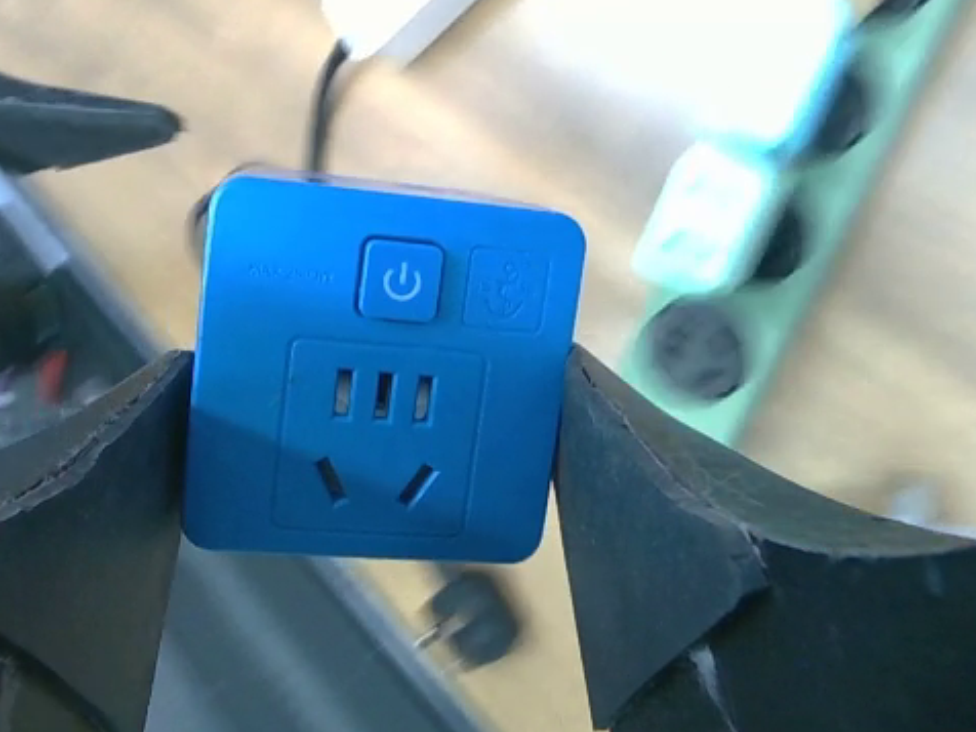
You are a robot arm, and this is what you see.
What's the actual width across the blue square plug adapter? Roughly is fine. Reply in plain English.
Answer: Probably around 6 cm.
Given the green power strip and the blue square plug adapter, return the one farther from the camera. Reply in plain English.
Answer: My answer is the green power strip.
